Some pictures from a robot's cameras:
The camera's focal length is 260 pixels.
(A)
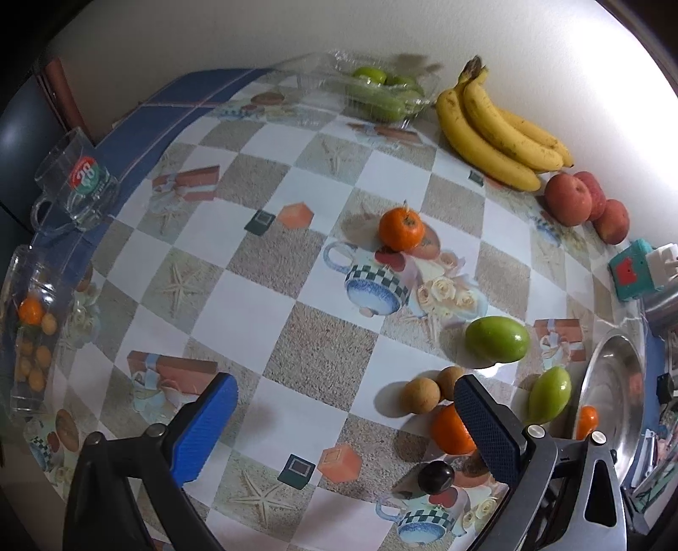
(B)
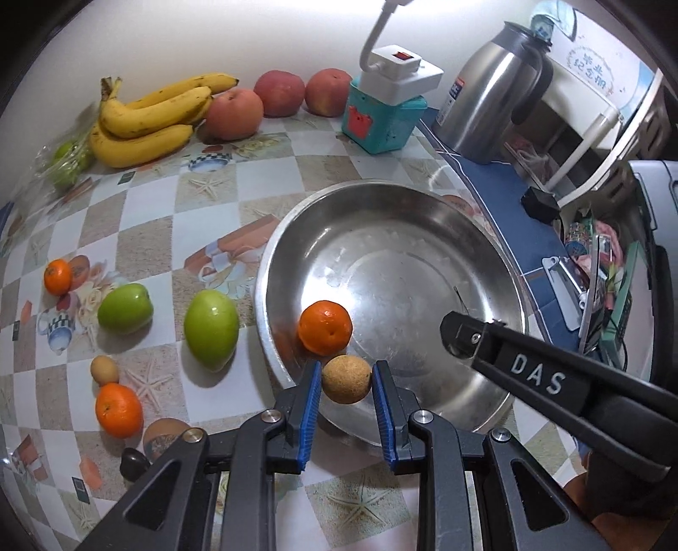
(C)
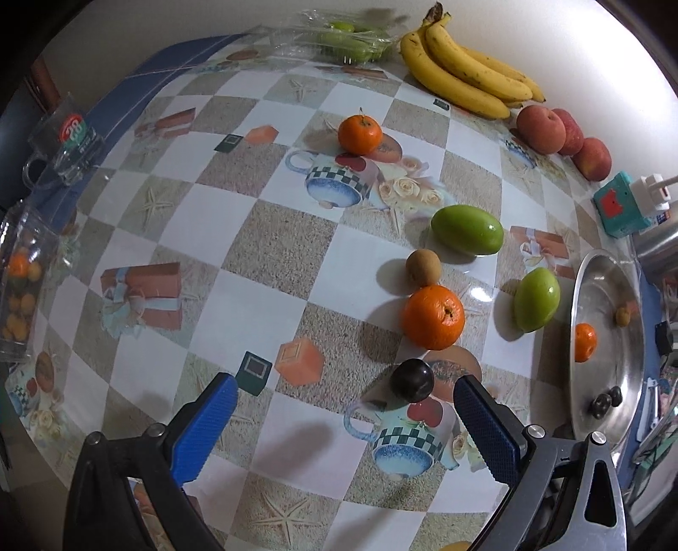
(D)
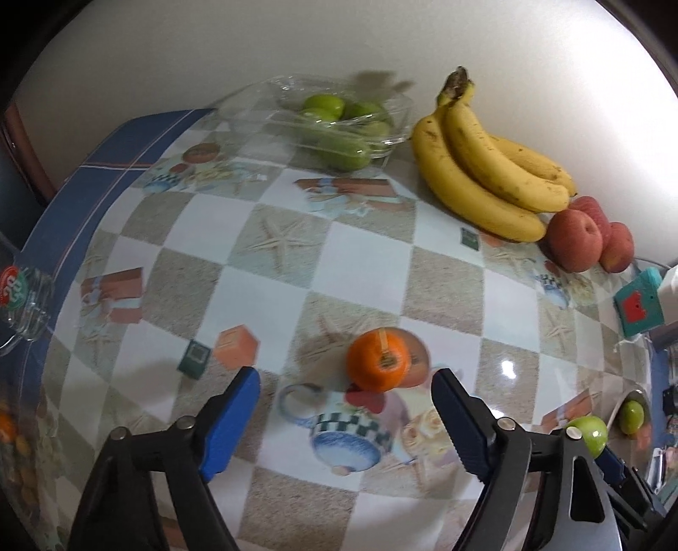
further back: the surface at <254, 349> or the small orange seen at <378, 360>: surface at <254, 349>
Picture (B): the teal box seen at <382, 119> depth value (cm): 24.5
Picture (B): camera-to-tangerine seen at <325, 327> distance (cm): 16.6
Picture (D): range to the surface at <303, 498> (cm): 12.6
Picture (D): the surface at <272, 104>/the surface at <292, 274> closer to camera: surface at <292, 274>
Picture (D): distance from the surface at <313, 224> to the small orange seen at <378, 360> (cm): 12.2
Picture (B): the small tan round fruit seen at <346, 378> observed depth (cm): 11.8
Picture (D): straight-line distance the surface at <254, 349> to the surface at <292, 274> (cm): 5.9
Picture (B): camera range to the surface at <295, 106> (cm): 28.9
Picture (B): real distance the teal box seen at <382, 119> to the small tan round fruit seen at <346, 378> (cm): 27.7
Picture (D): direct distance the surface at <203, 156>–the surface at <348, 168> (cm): 17.1
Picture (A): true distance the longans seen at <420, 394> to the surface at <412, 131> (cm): 31.0
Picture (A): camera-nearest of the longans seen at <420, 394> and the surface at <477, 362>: longans seen at <420, 394>
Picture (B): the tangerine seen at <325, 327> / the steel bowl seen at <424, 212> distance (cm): 16.2
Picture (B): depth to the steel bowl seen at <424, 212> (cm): 24.6
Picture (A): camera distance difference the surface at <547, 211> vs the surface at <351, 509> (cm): 11.6
